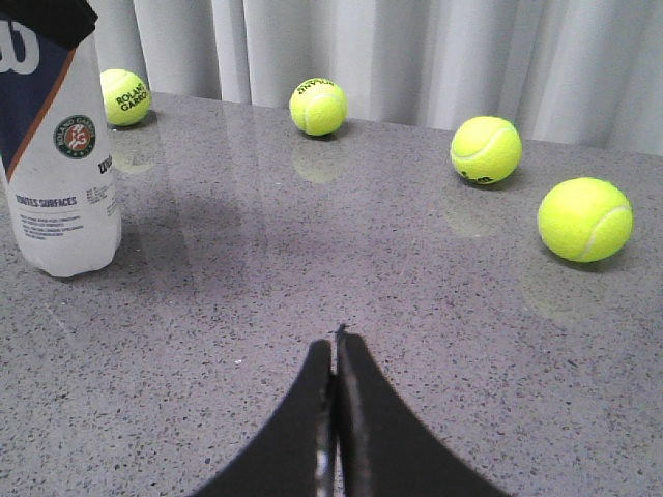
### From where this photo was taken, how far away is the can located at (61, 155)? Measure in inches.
13.2 in.

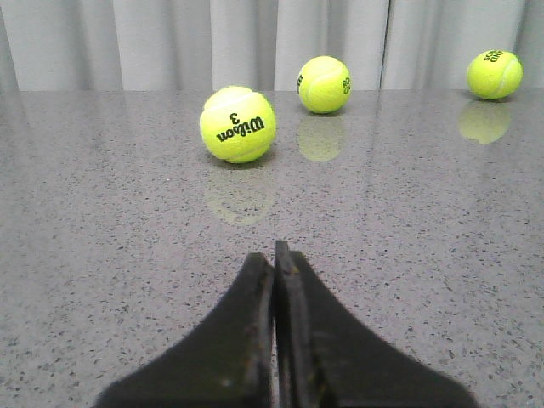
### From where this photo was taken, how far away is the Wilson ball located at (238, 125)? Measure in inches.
14.0 in.

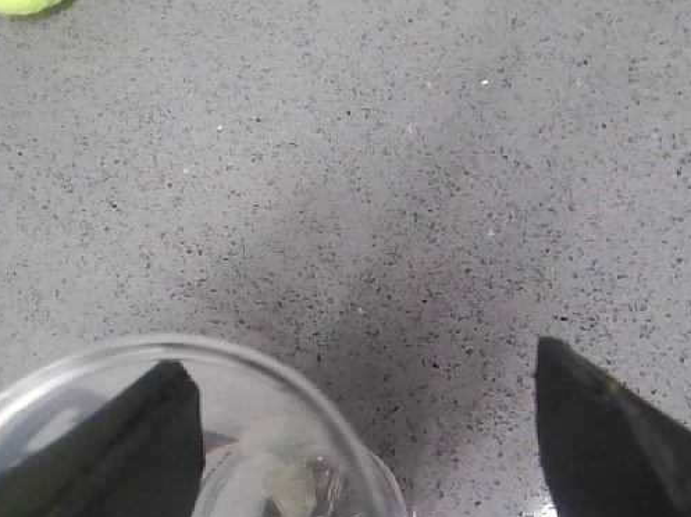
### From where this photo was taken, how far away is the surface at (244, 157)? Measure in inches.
13.6 in.

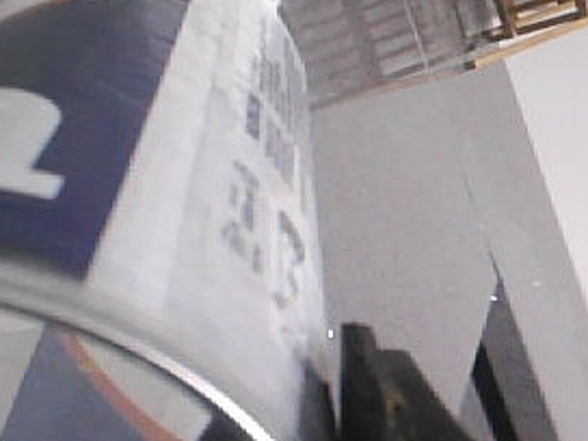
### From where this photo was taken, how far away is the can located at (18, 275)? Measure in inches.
3.5 in.

